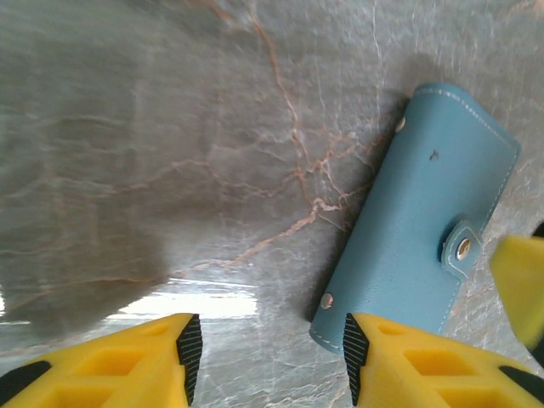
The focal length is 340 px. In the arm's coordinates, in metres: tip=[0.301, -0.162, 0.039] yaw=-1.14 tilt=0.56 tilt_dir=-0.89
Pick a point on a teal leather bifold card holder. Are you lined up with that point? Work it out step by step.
Teal leather bifold card holder: pixel (412, 250)
Going straight down, the gripper lands at: (230, 282)
Gap right in the image ≈ 0.067 m
Gap up in the image ≈ 0.004 m
Image right, in the arm's axes = (cos(yaw), sin(yaw)) = (cos(-1.14), sin(-1.14)) = (0.418, -0.909)
Image up, in the arm's axes = (-sin(yaw), cos(yaw)) = (0.909, 0.418)
Move = gap right × image right + gap up × image up = 0.067 × (0.418, -0.909) + 0.004 × (0.909, 0.418) = (0.032, -0.059) m
Goal = tip + move = (0.301, -0.162) + (0.032, -0.059) = (0.333, -0.221) m
Length of the move = √(0.032² + (-0.059)²) = 0.067 m
Lined up (within 0.02 m)? 0.067 ≥ 0.02, so no
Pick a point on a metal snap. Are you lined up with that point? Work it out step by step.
Metal snap: pixel (463, 246)
Going straight down, the gripper lands at: (230, 282)
Gap right in the image ≈ 0.095 m
Gap up in the image ≈ 0.000 m
Image right, in the arm's axes = (cos(yaw), sin(yaw)) = (cos(-1.14), sin(-1.14)) = (0.418, -0.909)
Image up, in the arm's axes = (-sin(yaw), cos(yaw)) = (0.909, 0.418)
Move = gap right × image right + gap up × image up = 0.095 × (0.418, -0.909) + 0.000 × (0.909, 0.418) = (0.040, -0.086) m
Goal = tip + move = (0.301, -0.162) + (0.040, -0.086) = (0.341, -0.248) m
Length of the move = √(0.040² + (-0.086)²) = 0.095 m
Lined up (within 0.02 m)? 0.095 ≥ 0.02, so no
